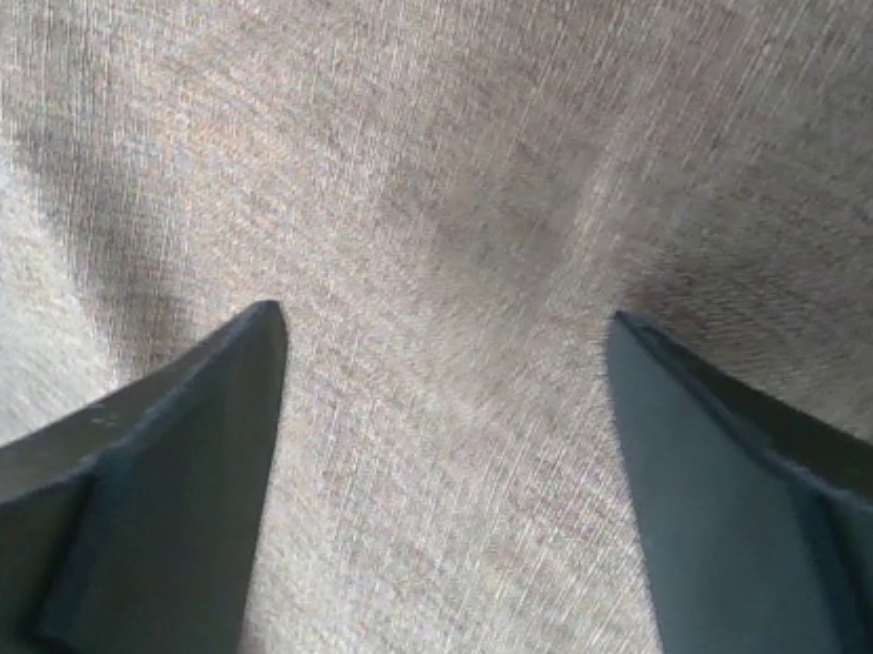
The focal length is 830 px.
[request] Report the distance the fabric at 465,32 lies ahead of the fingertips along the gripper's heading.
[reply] 41 mm
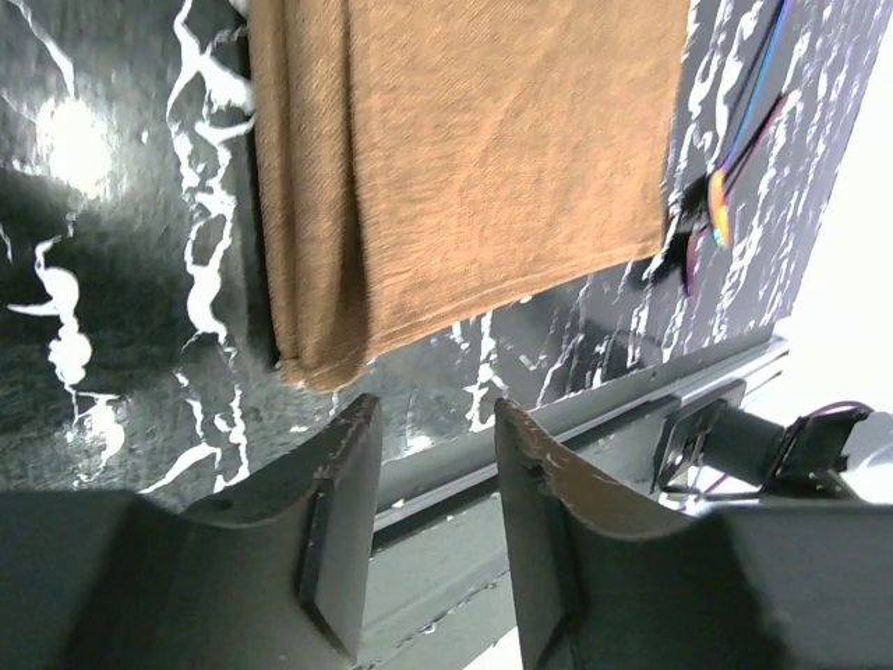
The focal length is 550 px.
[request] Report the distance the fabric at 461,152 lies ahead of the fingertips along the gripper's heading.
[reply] 93 mm
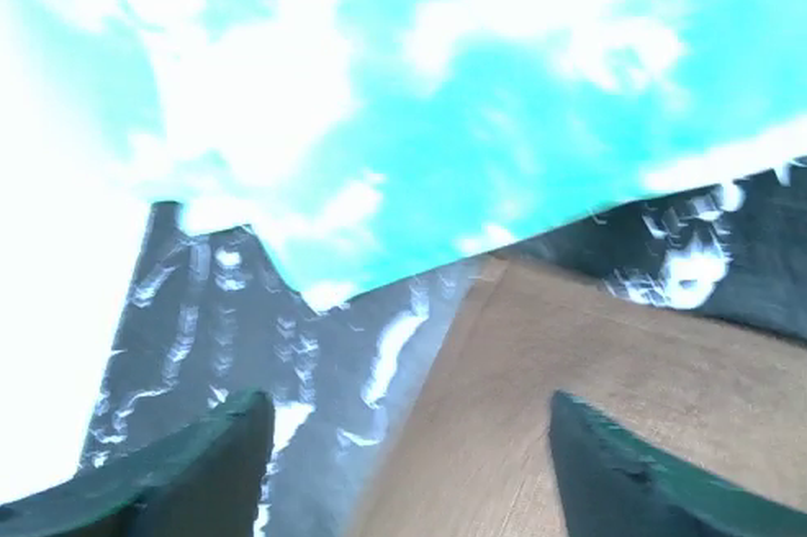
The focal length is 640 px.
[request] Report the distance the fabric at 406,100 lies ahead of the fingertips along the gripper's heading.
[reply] 143 mm
